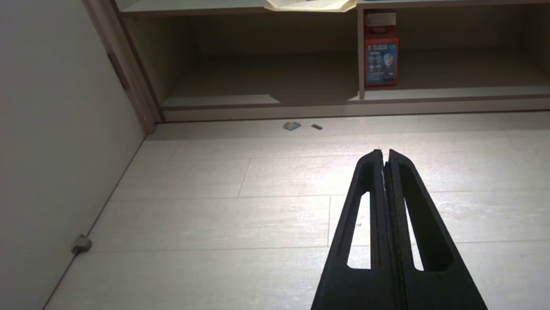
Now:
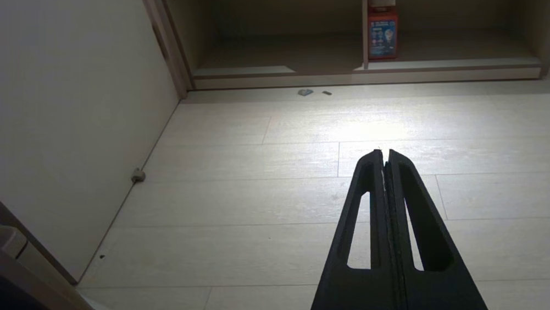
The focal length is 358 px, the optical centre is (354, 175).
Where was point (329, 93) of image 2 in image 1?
[320, 127]
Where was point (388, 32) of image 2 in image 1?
[387, 57]
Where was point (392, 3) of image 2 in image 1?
[392, 22]
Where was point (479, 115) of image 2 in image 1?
[495, 158]
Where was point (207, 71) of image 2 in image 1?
[178, 101]
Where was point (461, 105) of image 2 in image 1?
[473, 145]
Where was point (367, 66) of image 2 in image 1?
[363, 96]
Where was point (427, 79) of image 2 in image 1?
[432, 110]
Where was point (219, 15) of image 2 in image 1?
[196, 33]
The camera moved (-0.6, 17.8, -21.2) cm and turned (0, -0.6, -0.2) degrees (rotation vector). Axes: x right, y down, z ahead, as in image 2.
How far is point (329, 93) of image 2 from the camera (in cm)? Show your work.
Match in image 1: (320, 127)
Lens distortion: small
Without the rotation = (320, 127) rotated by (0, 0.6, 0.2) degrees = (324, 127)
Shift in y = 127 - 93 = 34 px
Pixels from centre = 127 - 175 = -48 px
Depth = (focal length * move down - pixels from centre * move ahead) / shift = (358 * 17.8 - (-48) * (-21.2)) / 34 = (6372.4 - 1017.6) / 34 = 5354.8 / 34 = 157.5 cm
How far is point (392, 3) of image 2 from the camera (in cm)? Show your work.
Match in image 1: (392, 22)
Lens distortion: small
Without the rotation = (392, 22) rotated by (0, 0.6, 0.2) degrees = (396, 22)
Shift in y = 22 - 3 = 19 px
Pixels from centre = 22 - 175 = -153 px
Depth = (focal length * move down - pixels from centre * move ahead) / shift = (358 * 17.8 - (-153) * (-21.2)) / 19 = (6372.4 - 3243.6) / 19 = 3128.8 / 19 = 164.7 cm
